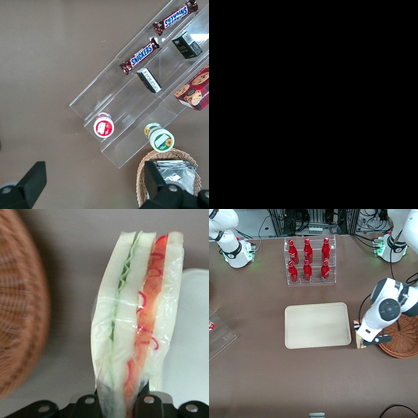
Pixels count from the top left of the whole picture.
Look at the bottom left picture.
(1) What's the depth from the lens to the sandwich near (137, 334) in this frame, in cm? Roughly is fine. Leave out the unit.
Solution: 14
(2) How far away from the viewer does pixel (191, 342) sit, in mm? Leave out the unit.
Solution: 313
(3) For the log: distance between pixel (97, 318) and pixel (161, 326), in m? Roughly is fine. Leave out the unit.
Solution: 0.04
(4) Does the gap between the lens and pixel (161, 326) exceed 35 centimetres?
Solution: No
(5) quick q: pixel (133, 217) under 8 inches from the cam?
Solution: No
